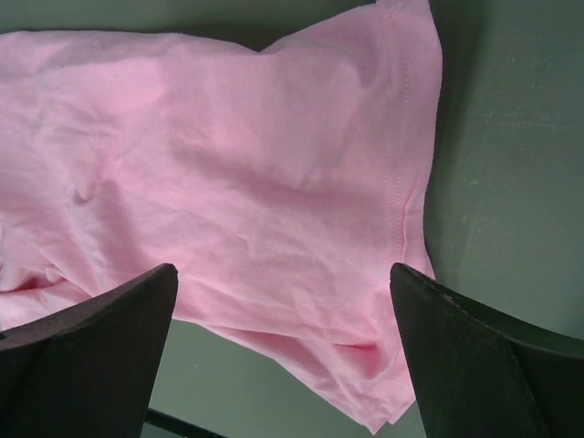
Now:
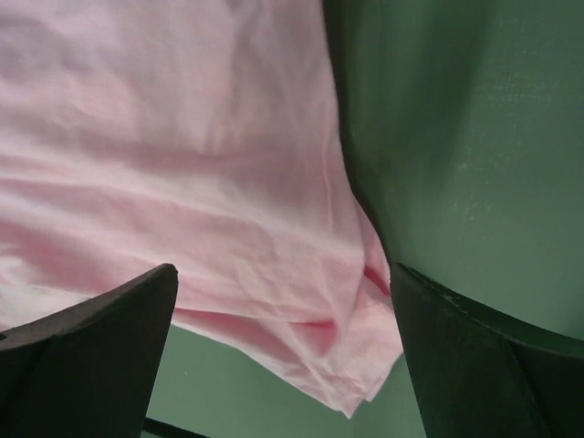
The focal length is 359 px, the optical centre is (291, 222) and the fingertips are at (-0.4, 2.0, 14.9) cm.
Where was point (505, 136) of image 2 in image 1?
[512, 157]
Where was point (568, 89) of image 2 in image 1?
[569, 120]
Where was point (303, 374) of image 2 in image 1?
[333, 388]
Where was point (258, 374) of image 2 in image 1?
[290, 385]
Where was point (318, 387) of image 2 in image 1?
[345, 402]
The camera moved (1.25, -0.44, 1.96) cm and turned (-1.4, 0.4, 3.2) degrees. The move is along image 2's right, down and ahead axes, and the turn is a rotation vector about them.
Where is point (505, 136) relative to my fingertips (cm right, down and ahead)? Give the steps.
Same point in image 1: (512, 157)
Lens distortion: small
With the camera's turn undone = (512, 157) rotated by (1.4, -0.4, -3.2) degrees = (505, 136)
Parallax in x = 505 − 505 = 0 px, too small to triangulate
Depth by eye ≈ 15.4 cm
Right of the camera = (x − centre x) × depth ÷ focal length = (505 − 291) × 15.4 ÷ 359 = 9.2 cm
Down from the camera = (y − centre y) × depth ÷ focal length = (136 − 222) × 15.4 ÷ 359 = -3.7 cm
Offset = (right, down, depth) − fingertips = (9.2, -3.7, 15.4) − (-0.4, 2.0, 14.9) = (9.6, -5.7, 0.5) cm
Is that point where the fingertips would close? no
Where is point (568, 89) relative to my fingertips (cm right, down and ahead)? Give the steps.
Same point in image 1: (569, 120)
Lens distortion: small
With the camera's turn undone = (569, 120) rotated by (1.4, -0.4, -3.2) degrees = (561, 96)
Parallax in x = 561 − 568 = -7 px, too small to triangulate
Depth by eye ≈ 13.9 cm
Right of the camera ≈ 10.9 cm
Down from the camera ≈ -5.2 cm
Offset = (right, down, depth) − fingertips = (10.9, -5.2, 13.9) − (-0.4, 2.0, 14.9) = (11.3, -7.2, -1.0) cm
Is that point where the fingertips would close? no
